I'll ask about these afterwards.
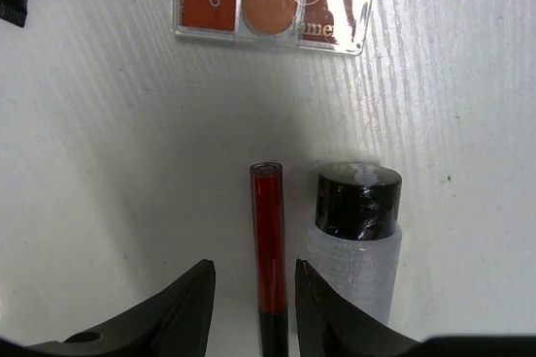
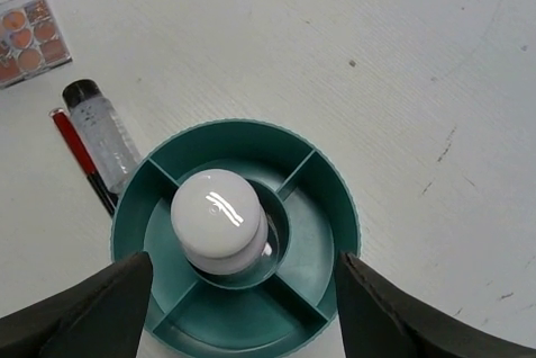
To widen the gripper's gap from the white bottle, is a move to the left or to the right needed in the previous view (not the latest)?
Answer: Left
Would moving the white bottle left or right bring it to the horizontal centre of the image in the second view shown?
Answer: Right
